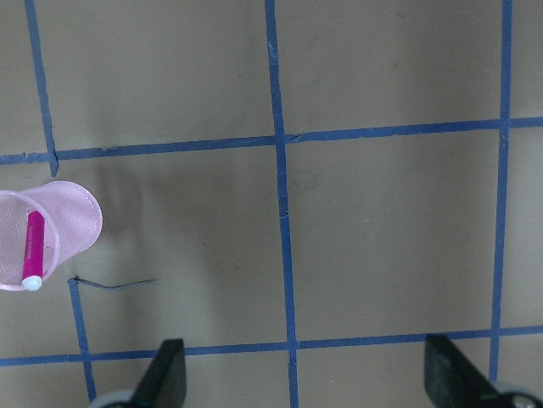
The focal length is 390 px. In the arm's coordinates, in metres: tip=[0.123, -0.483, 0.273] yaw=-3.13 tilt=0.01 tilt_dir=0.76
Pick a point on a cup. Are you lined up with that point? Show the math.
Cup: pixel (63, 222)
Going straight down, the gripper lands at: (287, 225)
Gap right in the image ~ -0.204 m
Gap up in the image ~ 0.022 m
Image right, in the arm's axes = (cos(yaw), sin(yaw)) = (cos(-3.13), sin(-3.13)) = (-1.000, -0.012)
Image up, in the arm's axes = (-sin(yaw), cos(yaw)) = (0.012, -1.000)
Move = gap right * image right + gap up * image up = -0.204 * (-1.000, -0.012) + 0.022 * (0.012, -1.000) = (0.204, -0.020) m
Target = tip + move = (0.123, -0.483) + (0.204, -0.020) = (0.327, -0.503) m
Distance to move = sqrt(0.204**2 + (-0.020)**2) = 0.205 m
Lined up (within 0.02 m)? 0.205 >= 0.02, so no
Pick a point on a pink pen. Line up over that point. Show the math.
Pink pen: pixel (31, 252)
Going straight down, the gripper lands at: (287, 225)
Gap right in the image ~ -0.230 m
Gap up in the image ~ -0.002 m
Image right, in the arm's axes = (cos(yaw), sin(yaw)) = (cos(-3.13), sin(-3.13)) = (-1.000, -0.012)
Image up, in the arm's axes = (-sin(yaw), cos(yaw)) = (0.012, -1.000)
Move = gap right * image right + gap up * image up = -0.230 * (-1.000, -0.012) + (-0.002) * (0.012, -1.000) = (0.230, 0.005) m
Target = tip + move = (0.123, -0.483) + (0.230, 0.005) = (0.353, -0.478) m
Distance to move = sqrt(0.230**2 + 0.005**2) = 0.230 m
Lined up before the move (within 0.02 m)? 0.230 >= 0.02, so no
